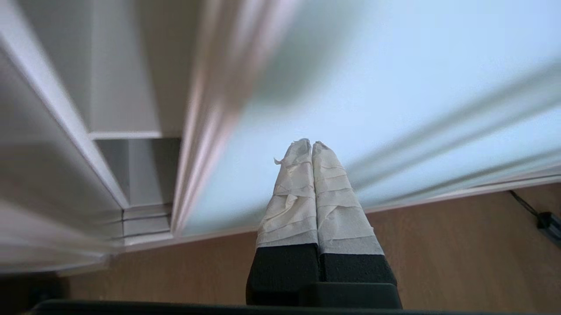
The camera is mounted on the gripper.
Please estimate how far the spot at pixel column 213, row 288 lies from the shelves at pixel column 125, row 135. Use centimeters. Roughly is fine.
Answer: 60 centimeters
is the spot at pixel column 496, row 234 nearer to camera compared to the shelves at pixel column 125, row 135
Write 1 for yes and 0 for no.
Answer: 0
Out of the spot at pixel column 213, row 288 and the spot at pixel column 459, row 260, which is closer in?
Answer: The spot at pixel column 213, row 288
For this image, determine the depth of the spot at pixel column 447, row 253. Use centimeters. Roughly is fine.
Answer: 120 centimeters
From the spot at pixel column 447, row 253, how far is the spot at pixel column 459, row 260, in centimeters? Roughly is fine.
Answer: 7 centimeters
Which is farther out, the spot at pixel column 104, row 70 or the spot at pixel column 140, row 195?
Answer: The spot at pixel column 140, row 195
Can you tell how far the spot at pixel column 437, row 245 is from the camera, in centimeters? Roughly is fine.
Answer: 119 centimeters
